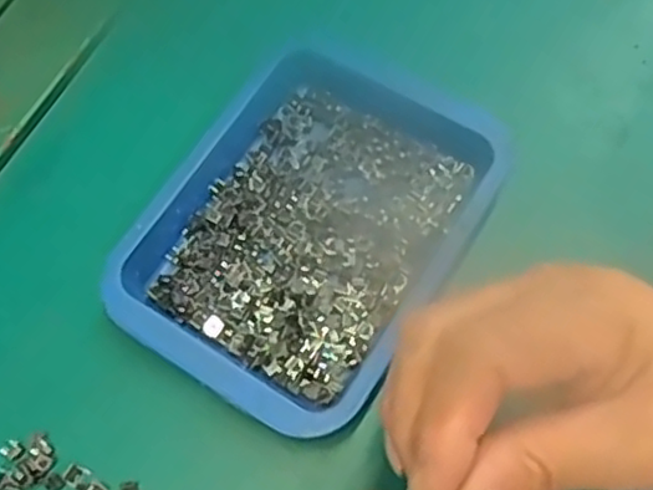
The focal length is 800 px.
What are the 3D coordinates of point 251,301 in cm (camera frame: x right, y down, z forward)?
(-3.1, 2.3, 32.8)

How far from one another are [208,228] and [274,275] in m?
0.036

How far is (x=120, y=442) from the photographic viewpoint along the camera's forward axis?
32.3 cm

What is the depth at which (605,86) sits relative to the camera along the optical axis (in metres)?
0.373

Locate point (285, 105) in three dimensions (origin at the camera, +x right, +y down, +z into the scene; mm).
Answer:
(-19, -64, 366)

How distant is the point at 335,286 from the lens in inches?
13.02

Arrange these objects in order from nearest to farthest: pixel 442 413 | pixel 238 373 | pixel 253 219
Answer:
pixel 442 413
pixel 238 373
pixel 253 219

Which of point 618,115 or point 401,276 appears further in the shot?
point 618,115

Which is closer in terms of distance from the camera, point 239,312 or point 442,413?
point 442,413

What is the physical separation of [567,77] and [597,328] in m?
0.206

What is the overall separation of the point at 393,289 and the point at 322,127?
0.275 ft

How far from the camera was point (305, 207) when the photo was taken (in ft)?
1.131

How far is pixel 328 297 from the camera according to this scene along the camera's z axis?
32.9 cm

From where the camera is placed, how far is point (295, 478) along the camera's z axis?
31.5 centimetres

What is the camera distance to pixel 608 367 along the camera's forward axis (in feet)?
0.676

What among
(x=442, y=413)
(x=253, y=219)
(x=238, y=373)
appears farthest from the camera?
(x=253, y=219)

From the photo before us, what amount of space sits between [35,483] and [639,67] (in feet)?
1.043

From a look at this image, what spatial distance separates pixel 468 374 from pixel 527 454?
26 mm

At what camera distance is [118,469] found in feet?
1.035

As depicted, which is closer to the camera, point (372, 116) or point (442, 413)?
point (442, 413)

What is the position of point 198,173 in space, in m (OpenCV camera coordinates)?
(-0.057, -0.032, 0.352)

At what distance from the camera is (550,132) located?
37.2 centimetres

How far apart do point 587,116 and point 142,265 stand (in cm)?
21.3
